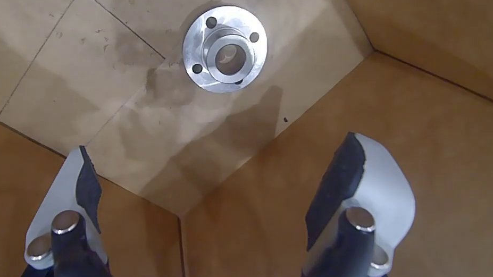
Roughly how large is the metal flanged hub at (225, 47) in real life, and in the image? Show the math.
Physical size ≈ 5.4 cm
Edge pixels: (225, 6), (225, 92)
Size in the image = 92 − 6 = 86 px
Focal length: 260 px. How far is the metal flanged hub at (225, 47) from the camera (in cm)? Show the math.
Depth = focal length × physical size ÷ size in the image = 260 × 5.4 ÷ 86 = 16.3 cm
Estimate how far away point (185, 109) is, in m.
0.193
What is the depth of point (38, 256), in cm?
7.8
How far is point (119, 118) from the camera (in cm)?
18.9
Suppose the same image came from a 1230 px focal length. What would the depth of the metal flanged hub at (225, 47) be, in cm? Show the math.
Depth = focal length × physical size ÷ size in the image = 1230 × 5.4 ÷ 86 = 77.2 cm
